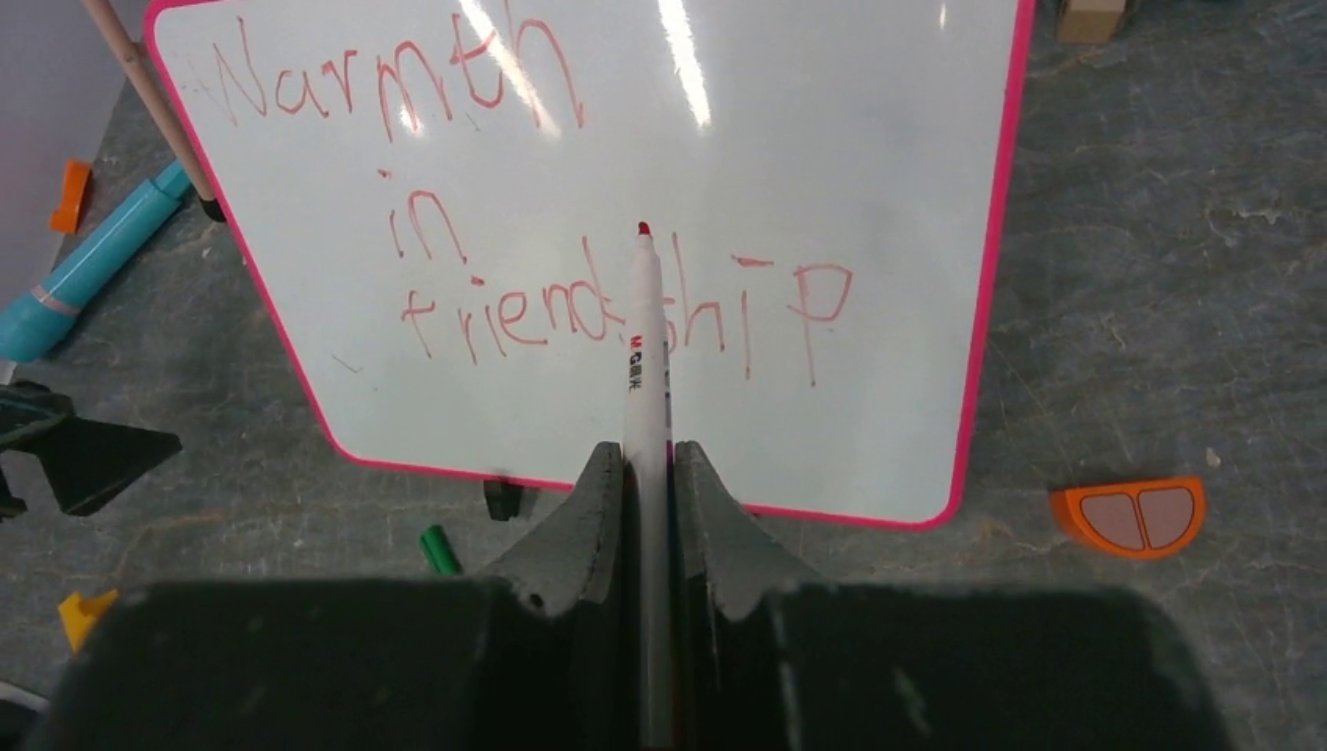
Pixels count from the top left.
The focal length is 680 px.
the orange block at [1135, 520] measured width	0.037 meters
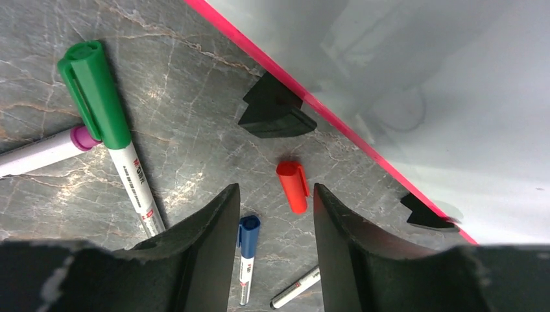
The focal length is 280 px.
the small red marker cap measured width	0.014 meters
